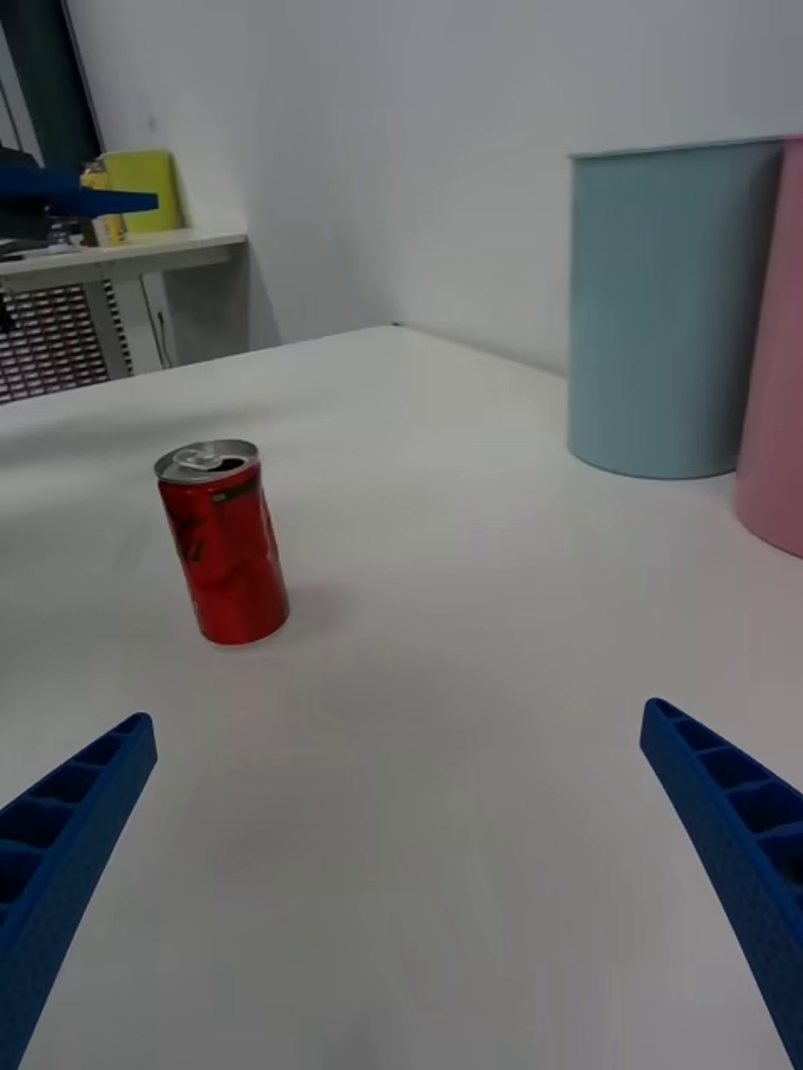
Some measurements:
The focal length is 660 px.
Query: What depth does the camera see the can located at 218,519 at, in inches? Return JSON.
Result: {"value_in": 12.5}
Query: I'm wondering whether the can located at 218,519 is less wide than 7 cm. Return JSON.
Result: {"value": true}
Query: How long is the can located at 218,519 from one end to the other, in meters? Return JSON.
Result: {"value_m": 0.110}
